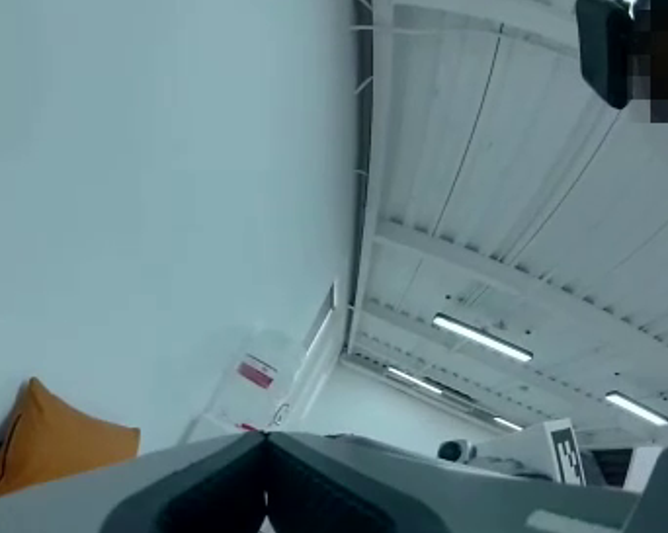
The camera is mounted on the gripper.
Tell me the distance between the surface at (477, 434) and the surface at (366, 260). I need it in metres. 5.14 metres
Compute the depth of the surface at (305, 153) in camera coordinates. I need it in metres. 1.40 metres
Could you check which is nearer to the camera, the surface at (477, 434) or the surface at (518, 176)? the surface at (518, 176)
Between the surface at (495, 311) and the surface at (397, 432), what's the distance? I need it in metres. 3.69 metres
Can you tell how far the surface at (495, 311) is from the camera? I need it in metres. 3.40 metres
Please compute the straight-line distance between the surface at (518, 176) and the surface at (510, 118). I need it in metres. 0.46 metres
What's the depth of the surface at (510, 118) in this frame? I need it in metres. 1.68 metres
